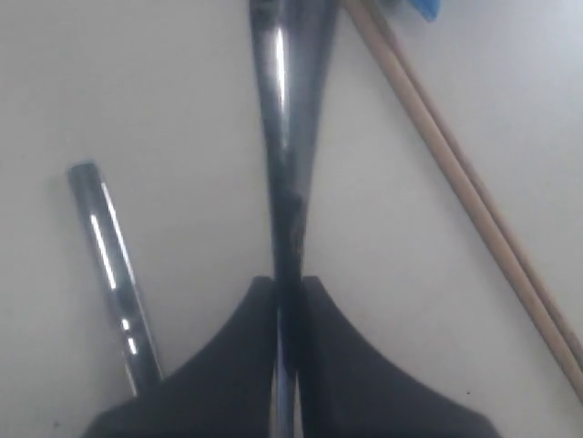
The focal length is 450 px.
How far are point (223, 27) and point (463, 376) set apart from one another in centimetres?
16.6

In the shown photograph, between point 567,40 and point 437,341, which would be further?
point 567,40

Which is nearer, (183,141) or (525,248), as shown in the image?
(183,141)

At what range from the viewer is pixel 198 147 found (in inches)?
6.58

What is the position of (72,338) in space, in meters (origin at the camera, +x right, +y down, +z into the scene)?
(-0.069, 0.044, 0.142)

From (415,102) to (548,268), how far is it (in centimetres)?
9.2

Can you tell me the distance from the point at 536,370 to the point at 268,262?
0.119 m

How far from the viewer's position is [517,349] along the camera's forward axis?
0.599ft

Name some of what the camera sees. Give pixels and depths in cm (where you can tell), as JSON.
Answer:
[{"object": "fork", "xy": [284, 164]}, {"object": "knife", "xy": [110, 260], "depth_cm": 15.0}, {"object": "chopsticks", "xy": [474, 192], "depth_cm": 19.4}]

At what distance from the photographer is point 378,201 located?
7.15 inches

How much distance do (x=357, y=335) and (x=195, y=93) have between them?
0.119 meters

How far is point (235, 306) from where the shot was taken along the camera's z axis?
0.517 ft

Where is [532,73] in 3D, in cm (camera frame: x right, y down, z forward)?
(11.7, -6.1, 21.9)

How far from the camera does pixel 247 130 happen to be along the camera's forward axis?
17.4 centimetres

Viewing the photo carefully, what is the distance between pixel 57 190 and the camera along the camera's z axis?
0.496 feet

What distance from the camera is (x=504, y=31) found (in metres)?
0.221

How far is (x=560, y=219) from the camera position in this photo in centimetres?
20.3

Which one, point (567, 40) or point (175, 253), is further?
point (567, 40)
